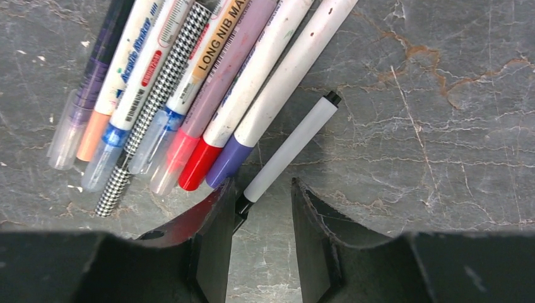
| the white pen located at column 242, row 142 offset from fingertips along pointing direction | 1.1 cm |
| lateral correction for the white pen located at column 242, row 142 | left |
